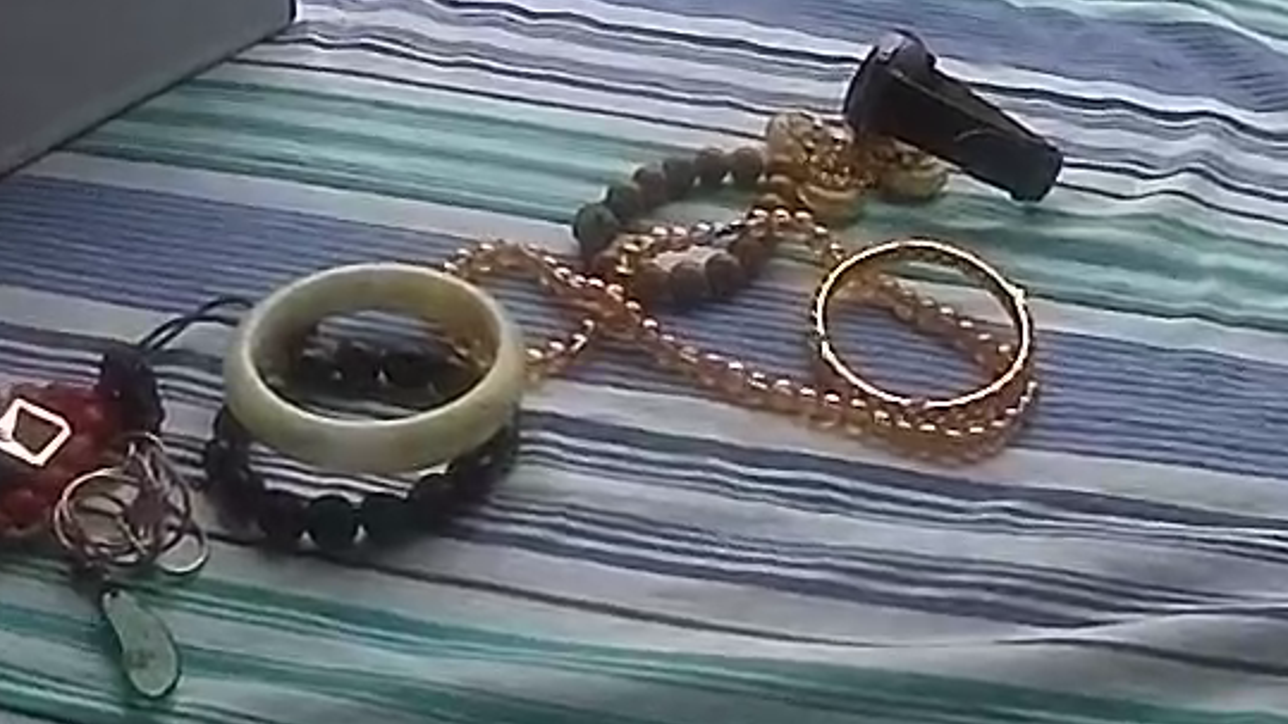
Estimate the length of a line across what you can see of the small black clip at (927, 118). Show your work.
Actual size ≈ 7.4 cm
Endpoints: (858, 65), (1036, 202)
Size in pixels = √((1036 - 858)² + (202 - 65)²) = 225 px
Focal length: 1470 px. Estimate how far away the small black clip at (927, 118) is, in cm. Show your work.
Distance = focal length × actual size / size in pixels = 1470 × 7.4 / 225 = 48.3 cm
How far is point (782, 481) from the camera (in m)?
0.382
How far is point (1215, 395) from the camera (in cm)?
41.9
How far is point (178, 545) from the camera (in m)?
0.348
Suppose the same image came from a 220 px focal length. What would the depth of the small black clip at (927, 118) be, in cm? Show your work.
Distance = focal length × actual size / size in pixels = 220 × 7.4 / 225 = 7.2 cm
